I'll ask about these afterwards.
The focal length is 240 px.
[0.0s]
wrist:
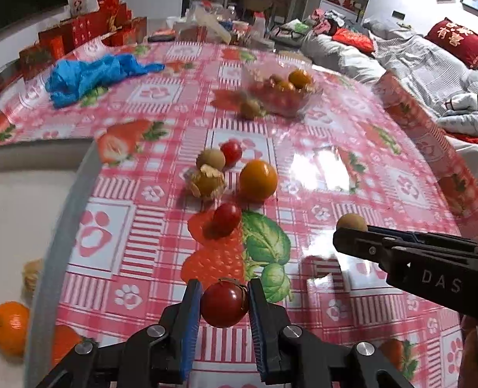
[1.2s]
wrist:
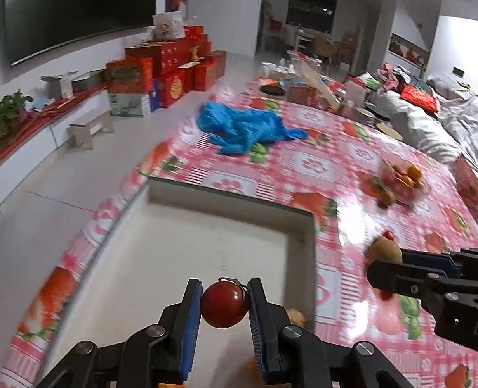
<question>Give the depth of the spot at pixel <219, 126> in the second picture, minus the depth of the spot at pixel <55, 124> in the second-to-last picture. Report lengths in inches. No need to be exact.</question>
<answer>8 inches</answer>
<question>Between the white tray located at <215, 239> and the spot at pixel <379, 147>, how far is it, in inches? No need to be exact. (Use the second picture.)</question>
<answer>20 inches</answer>
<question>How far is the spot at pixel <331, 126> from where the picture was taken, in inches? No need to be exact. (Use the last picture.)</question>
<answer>23 inches</answer>
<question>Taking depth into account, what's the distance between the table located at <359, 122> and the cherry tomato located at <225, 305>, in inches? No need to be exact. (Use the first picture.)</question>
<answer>16 inches</answer>
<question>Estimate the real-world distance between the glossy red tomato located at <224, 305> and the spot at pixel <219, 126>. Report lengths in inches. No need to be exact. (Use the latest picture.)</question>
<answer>16 inches</answer>
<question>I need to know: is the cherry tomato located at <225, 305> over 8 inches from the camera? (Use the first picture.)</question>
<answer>no</answer>
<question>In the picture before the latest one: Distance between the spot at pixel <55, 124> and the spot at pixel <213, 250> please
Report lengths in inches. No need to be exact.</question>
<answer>11 inches</answer>
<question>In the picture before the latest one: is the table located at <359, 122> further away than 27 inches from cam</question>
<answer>no</answer>
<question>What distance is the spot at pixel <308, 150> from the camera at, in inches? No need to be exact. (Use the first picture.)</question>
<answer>11 inches</answer>
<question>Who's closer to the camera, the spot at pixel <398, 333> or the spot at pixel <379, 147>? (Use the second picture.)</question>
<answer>the spot at pixel <398, 333></answer>
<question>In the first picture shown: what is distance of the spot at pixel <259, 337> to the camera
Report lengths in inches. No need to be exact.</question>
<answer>3 inches</answer>
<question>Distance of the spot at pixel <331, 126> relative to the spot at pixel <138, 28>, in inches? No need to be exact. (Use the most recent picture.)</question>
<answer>102 inches</answer>
